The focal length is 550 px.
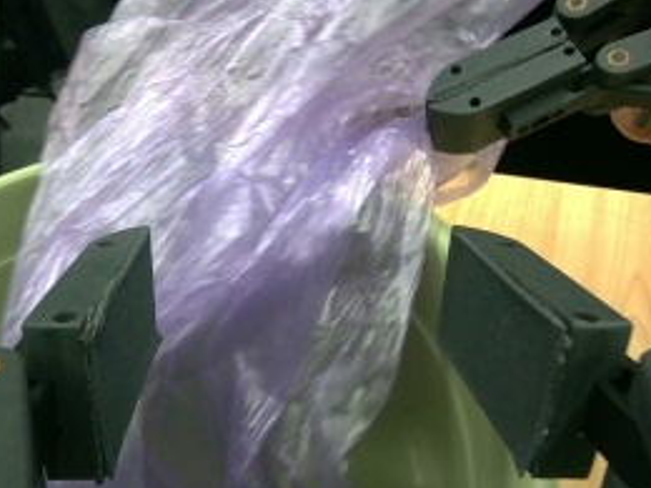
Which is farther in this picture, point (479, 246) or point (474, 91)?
point (474, 91)

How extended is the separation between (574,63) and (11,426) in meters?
0.16

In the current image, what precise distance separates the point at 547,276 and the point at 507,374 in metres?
0.02

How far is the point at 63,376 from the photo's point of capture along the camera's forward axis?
7.1 cm

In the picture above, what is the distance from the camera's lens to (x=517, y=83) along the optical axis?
155 mm

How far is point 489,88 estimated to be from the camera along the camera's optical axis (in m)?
0.16

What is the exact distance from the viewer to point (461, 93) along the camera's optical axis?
6.15 inches

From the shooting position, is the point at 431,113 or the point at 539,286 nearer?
the point at 539,286

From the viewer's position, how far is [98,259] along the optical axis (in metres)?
0.09

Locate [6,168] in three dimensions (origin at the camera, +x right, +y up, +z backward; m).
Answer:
(-1.134, 0.269, -1.812)

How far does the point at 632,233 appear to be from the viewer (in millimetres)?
434

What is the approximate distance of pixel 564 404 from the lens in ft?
0.26

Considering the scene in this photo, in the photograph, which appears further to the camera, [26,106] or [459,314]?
[26,106]

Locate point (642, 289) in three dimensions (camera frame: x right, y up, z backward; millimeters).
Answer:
(212, -31, -394)

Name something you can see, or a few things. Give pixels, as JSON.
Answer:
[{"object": "bag", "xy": [254, 186]}]

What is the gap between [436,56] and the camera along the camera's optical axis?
0.16 meters

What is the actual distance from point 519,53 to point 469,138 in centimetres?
2.7
